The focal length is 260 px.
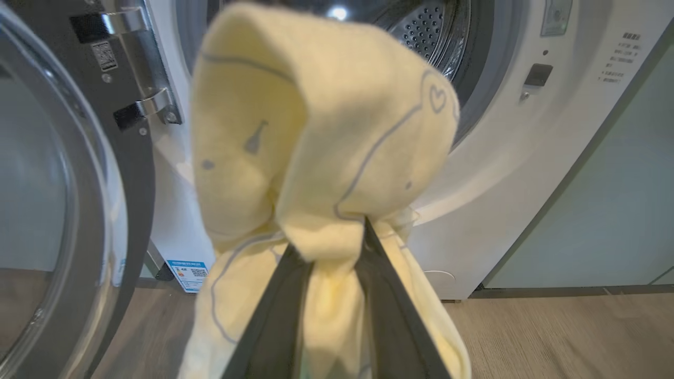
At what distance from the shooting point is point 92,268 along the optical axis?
17.7cm

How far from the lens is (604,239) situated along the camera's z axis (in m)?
0.42

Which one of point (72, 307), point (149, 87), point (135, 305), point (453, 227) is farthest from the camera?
point (135, 305)

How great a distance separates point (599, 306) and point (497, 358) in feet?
1.12

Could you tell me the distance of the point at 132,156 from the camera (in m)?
0.24

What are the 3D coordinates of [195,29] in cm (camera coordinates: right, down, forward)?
(-13.3, -14.9, 23.5)

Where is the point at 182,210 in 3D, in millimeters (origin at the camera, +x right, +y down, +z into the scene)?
(-224, 36, 371)

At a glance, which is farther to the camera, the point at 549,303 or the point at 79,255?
the point at 549,303

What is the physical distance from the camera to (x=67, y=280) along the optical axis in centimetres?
19.0

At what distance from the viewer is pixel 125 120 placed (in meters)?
0.23

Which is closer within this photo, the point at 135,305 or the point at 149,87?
the point at 149,87

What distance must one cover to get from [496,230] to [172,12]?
497 millimetres

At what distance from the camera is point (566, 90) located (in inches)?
10.26

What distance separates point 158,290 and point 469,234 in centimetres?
66.1

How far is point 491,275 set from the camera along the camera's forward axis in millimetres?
491

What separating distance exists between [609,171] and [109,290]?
551mm

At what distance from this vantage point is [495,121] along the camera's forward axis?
29.9 cm

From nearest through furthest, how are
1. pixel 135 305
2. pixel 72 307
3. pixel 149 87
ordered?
pixel 72 307 < pixel 149 87 < pixel 135 305

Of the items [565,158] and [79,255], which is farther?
[565,158]

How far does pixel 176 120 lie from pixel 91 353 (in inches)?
9.30

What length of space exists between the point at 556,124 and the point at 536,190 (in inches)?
4.09

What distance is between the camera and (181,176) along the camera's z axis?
0.33m

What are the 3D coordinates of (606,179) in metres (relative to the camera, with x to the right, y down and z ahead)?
(0.372, -0.010, 0.332)
